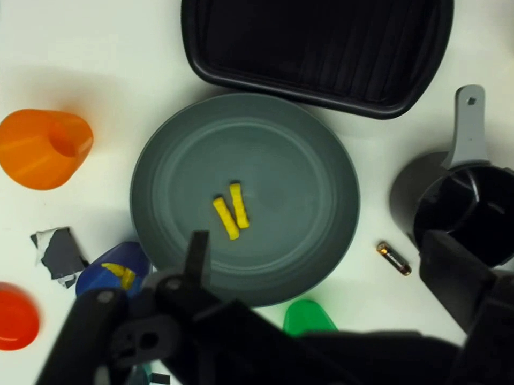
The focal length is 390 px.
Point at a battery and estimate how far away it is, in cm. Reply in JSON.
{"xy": [394, 258], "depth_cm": 46.3}
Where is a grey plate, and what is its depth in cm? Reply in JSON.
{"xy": [279, 161], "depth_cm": 43.5}
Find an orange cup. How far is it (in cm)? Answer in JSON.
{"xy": [40, 147], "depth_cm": 42.7}
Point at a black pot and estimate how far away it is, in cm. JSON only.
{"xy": [480, 210], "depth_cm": 43.0}
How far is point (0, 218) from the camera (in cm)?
47.4
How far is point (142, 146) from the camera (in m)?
0.44
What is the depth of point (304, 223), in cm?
45.8
